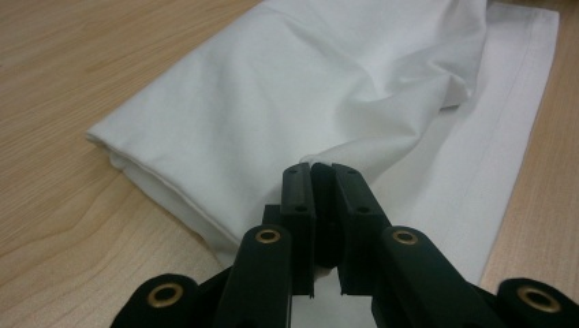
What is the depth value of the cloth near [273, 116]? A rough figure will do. 149 mm
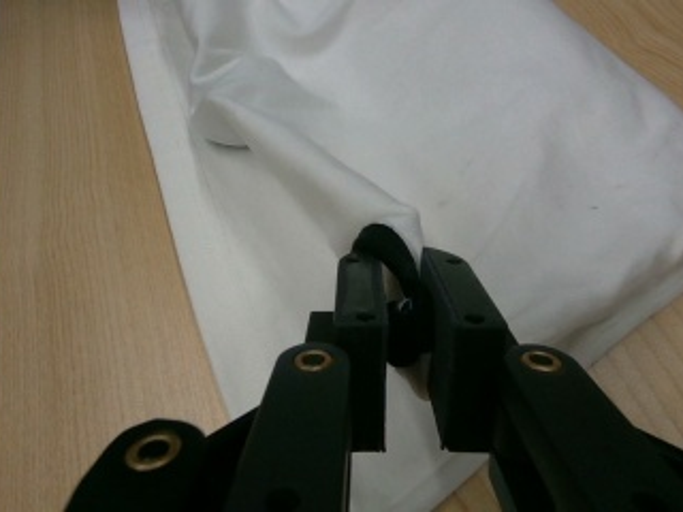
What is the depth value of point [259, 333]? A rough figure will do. 156 mm
